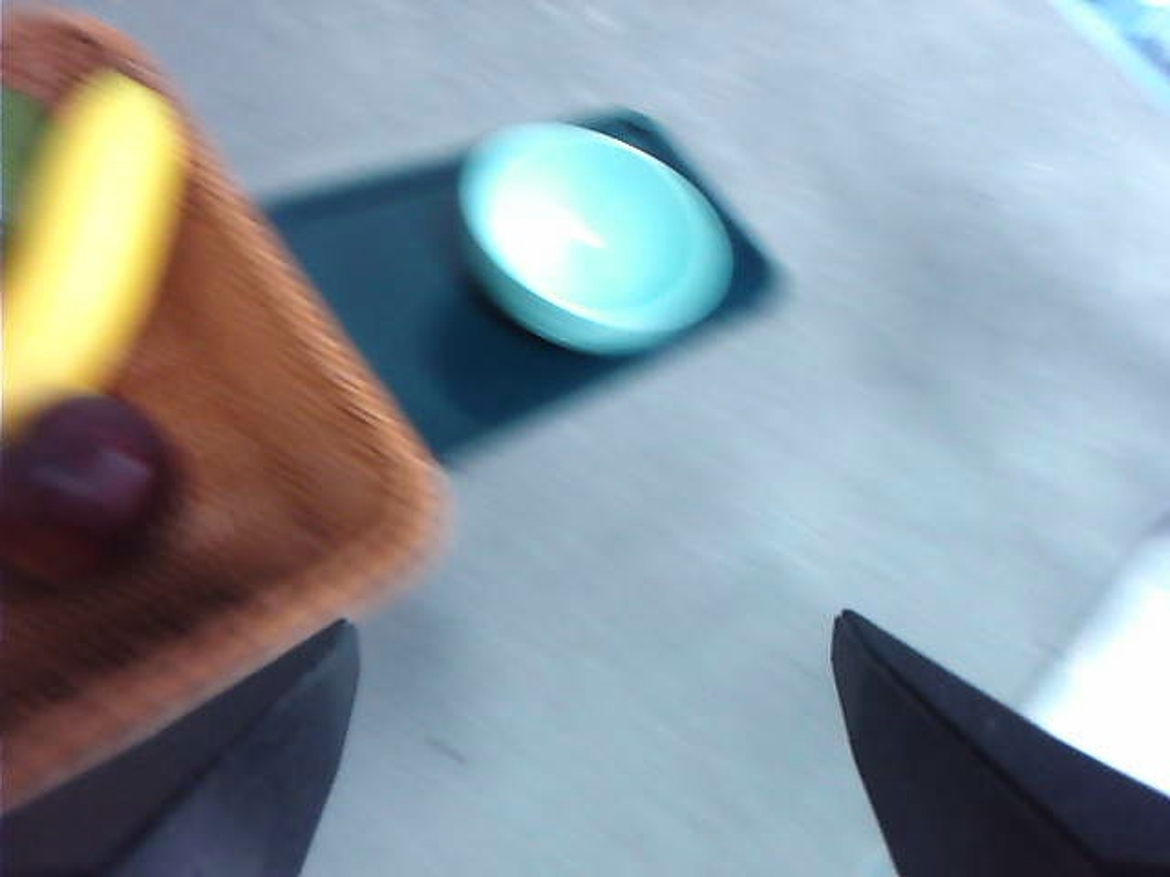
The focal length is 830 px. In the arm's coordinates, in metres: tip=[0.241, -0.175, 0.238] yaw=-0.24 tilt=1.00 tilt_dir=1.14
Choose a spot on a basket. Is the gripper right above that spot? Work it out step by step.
Basket: at (222, 530)
Spot straight below the gripper: (431, 864)
Error right in the picture ~ -0.096 m
Error up in the picture ~ 0.108 m
Picture right, in the arm's axes = (cos(yaw), sin(yaw)) = (cos(-0.24), sin(-0.24)) = (0.971, -0.238)
Picture up, in the arm's axes = (-sin(yaw), cos(yaw)) = (0.238, 0.971)
Move = error right * picture right + error up * picture up = -0.096 * (0.971, -0.238) + 0.108 * (0.238, 0.971) = (-0.068, 0.128) m
New position = tip + move = (0.241, -0.175) + (-0.068, 0.128) = (0.173, -0.047) m
Distance to move = sqrt((-0.068)**2 + 0.128**2) = 0.145 m
Lined up (within 0.02 m)? 0.145 >= 0.02, so no
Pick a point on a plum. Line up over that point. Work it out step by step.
Plum: at (79, 483)
Spot straight below the gripper: (431, 864)
Error right in the picture ~ -0.127 m
Error up in the picture ~ 0.088 m
Picture right, in the arm's axes = (cos(yaw), sin(yaw)) = (cos(-0.24), sin(-0.24)) = (0.971, -0.238)
Picture up, in the arm's axes = (-sin(yaw), cos(yaw)) = (0.238, 0.971)
Move = error right * picture right + error up * picture up = -0.127 * (0.971, -0.238) + 0.088 * (0.238, 0.971) = (-0.102, 0.116) m
New position = tip + move = (0.241, -0.175) + (-0.102, 0.116) = (0.139, -0.059) m
Distance to move = sqrt((-0.102)**2 + 0.116**2) = 0.154 m
Lined up before moving (within 0.02 m)? 0.154 >= 0.02, so no
